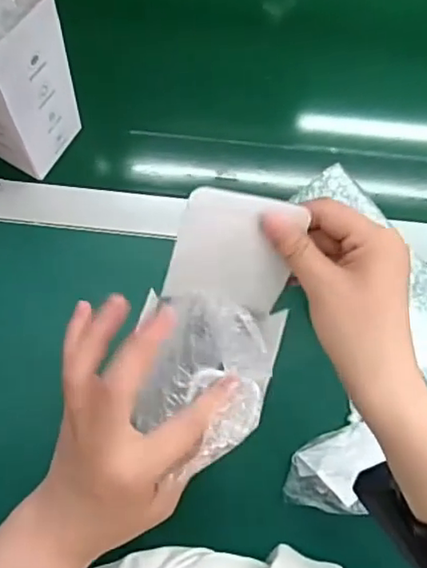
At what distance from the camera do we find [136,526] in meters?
0.316

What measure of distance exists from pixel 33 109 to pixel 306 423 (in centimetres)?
34.6

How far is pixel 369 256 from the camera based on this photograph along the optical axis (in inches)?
12.65

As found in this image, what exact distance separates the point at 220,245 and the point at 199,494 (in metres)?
0.256

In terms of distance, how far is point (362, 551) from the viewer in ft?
1.601

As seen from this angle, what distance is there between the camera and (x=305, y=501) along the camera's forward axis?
19.87 inches

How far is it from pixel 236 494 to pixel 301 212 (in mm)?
272

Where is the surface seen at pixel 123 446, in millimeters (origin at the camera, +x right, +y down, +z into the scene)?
(-44, 79, 299)

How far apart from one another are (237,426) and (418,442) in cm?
8.9

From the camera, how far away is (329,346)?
32.8 cm

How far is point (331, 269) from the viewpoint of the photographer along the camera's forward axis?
0.326 metres

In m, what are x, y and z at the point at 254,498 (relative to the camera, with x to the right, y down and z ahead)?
(0.032, 0.174, 0.509)

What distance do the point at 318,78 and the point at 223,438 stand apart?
110.3 cm

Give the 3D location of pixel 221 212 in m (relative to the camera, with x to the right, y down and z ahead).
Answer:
(0.004, -0.039, 0.333)

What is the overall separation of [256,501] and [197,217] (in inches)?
10.92

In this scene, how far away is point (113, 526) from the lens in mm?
312

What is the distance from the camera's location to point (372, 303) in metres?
0.319

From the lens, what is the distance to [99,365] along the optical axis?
290mm
